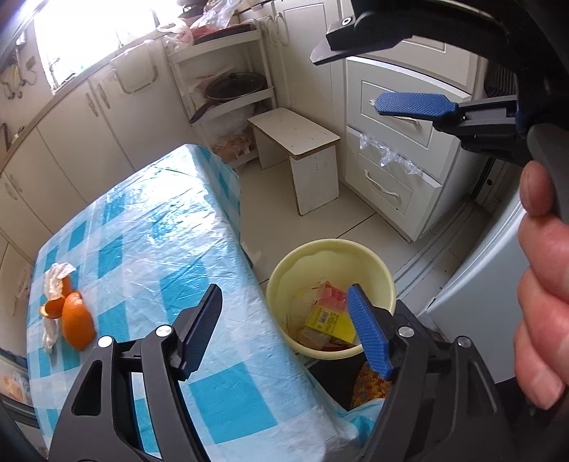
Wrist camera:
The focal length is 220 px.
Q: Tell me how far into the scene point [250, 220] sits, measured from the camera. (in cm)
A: Relative to the camera, point [250, 220] sits at a depth of 79.1 cm.
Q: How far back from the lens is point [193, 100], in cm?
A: The z-distance from the camera to point [193, 100] is 75.8 cm.
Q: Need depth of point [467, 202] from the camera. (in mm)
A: From the lens, point [467, 202] is about 703 mm away.
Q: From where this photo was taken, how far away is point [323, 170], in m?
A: From the lens, point [323, 170] is about 0.684 m away.
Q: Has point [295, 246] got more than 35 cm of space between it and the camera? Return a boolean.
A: true
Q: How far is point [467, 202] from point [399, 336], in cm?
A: Point [399, 336] lies at a distance from point [467, 202] of about 100.4 cm.
